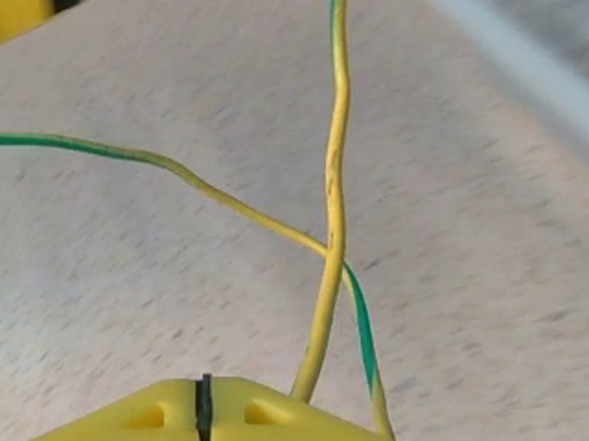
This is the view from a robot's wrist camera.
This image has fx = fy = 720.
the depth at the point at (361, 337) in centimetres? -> 34.9
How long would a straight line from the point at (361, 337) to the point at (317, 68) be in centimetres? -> 19.2
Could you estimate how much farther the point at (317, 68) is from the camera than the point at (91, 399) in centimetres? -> 10.3
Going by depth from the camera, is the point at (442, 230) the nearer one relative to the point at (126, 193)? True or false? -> true
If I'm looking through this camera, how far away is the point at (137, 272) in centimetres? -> 40.1
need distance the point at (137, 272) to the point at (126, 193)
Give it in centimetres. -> 6.1
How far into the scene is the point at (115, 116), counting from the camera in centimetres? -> 48.5
